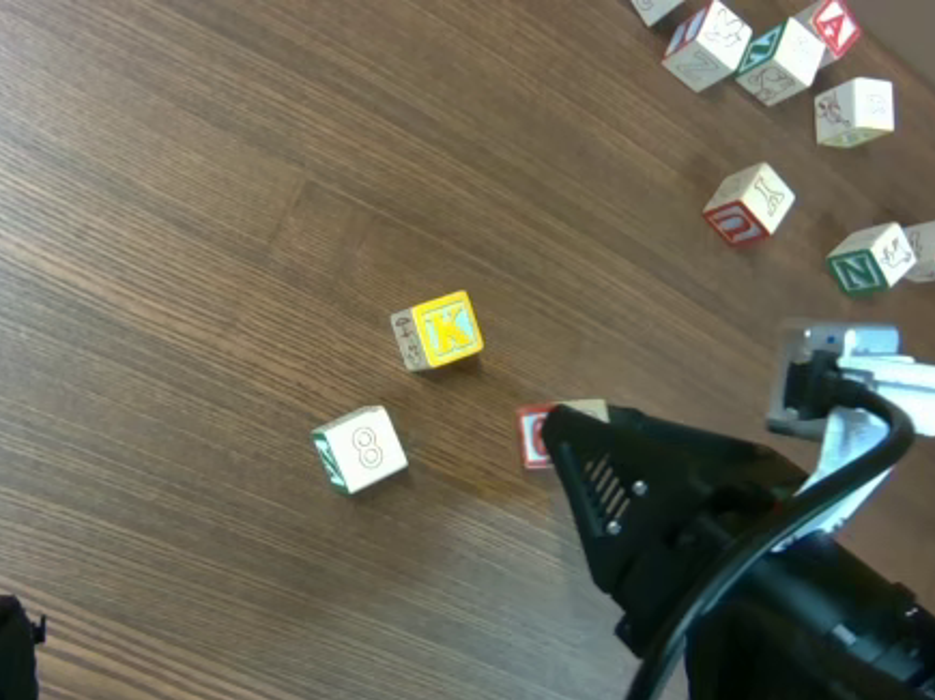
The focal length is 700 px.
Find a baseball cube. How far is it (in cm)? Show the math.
Location: (749, 205)
Opposite edges: (725, 180), (774, 229)
Size in pixels = √((774 - 725)² + (229 - 180)²) = 69 px
Actual size ≈ 3.9 cm
Depth = focal length · actual size / size in pixels = 700 · 3.9 / 69 = 39.6 cm
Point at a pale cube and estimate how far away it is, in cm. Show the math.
Location: (357, 441)
Opposite edges: (325, 465), (393, 434)
Size in pixels = √((393 - 325)² + (465 - 434)²) = 75 px
Actual size ≈ 3.3 cm
Depth = focal length · actual size / size in pixels = 700 · 3.3 / 75 = 30.8 cm
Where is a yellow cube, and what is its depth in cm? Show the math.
Location: (433, 325)
Opposite edges: (427, 303), (447, 362)
Size in pixels = √((447 - 427)² + (362 - 303)²) = 62 px
Actual size ≈ 2.9 cm
Depth = focal length · actual size / size in pixels = 700 · 2.9 / 62 = 32.7 cm
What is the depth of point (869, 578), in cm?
22.9
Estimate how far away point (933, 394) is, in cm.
21.2
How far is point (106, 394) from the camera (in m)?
0.304
